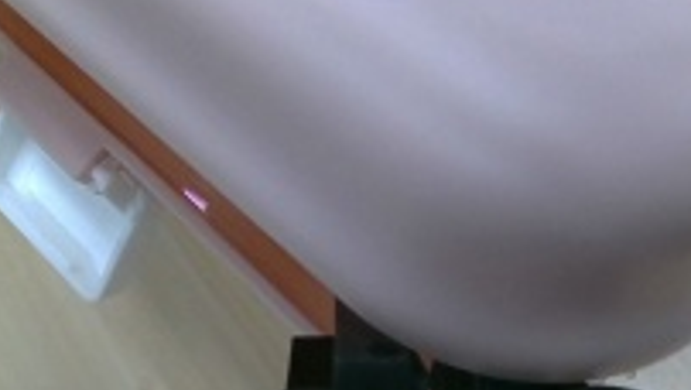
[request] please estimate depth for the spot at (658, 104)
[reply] 2.7 inches
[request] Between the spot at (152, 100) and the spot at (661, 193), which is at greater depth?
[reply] the spot at (152, 100)
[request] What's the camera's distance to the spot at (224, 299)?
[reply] 10.3 inches
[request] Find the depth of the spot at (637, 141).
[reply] 2.7 inches
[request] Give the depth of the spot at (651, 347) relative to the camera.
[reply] 3.2 inches
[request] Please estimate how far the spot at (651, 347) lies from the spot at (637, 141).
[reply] 1.1 inches
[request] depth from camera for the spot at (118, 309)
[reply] 10.5 inches
